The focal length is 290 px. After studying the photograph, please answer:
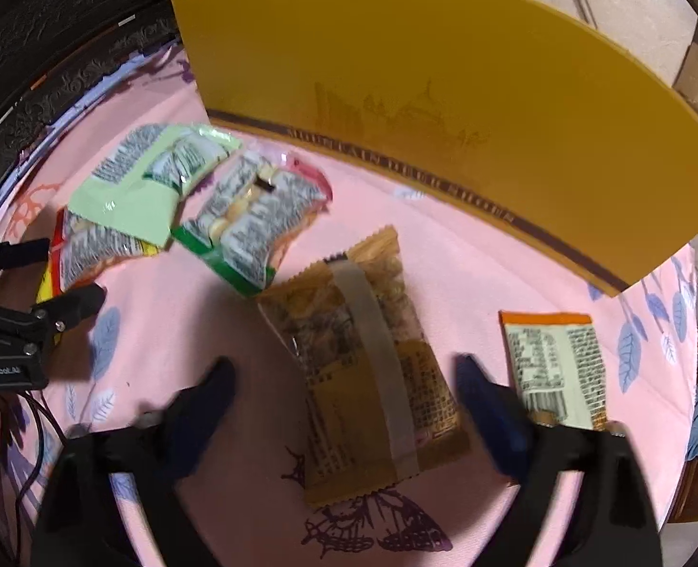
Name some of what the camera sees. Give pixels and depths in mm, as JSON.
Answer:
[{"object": "tall yellow cardboard shoe box", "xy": [446, 76], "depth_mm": 91}, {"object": "barcode", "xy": [546, 403], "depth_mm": 93}]

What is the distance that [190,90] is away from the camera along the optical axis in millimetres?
212

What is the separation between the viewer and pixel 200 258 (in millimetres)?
134

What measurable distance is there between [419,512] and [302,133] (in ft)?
0.673

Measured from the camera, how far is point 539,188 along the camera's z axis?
0.362ft

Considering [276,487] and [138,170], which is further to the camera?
[138,170]

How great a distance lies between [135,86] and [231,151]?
1.043 ft

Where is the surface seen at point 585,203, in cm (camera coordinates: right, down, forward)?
(10.9, -3.6, 9.9)

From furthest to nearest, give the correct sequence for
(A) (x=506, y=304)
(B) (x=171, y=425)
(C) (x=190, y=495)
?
(A) (x=506, y=304)
(C) (x=190, y=495)
(B) (x=171, y=425)

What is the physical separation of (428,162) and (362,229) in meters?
0.048

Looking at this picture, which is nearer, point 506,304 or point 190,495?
point 190,495

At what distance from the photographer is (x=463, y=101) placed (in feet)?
0.317

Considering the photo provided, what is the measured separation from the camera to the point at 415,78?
3.87 inches

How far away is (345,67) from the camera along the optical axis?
0.108 metres

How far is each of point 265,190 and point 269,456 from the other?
0.386 feet

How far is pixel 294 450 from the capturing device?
101 millimetres

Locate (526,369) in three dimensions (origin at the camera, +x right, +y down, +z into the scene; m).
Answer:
(0.076, 0.037, 0.106)

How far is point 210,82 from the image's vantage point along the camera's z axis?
0.153 m
